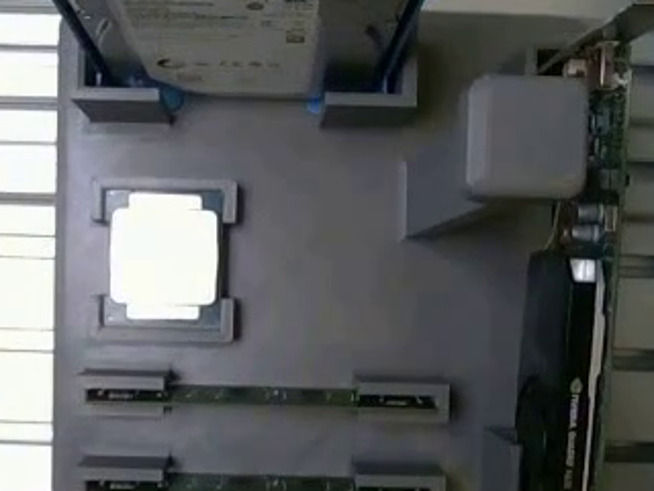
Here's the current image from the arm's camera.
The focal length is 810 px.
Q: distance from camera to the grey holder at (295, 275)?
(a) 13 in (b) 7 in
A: a
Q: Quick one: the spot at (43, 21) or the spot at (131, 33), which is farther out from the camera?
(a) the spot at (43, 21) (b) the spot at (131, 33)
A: a
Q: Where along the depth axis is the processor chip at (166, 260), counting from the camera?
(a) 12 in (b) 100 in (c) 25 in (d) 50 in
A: a
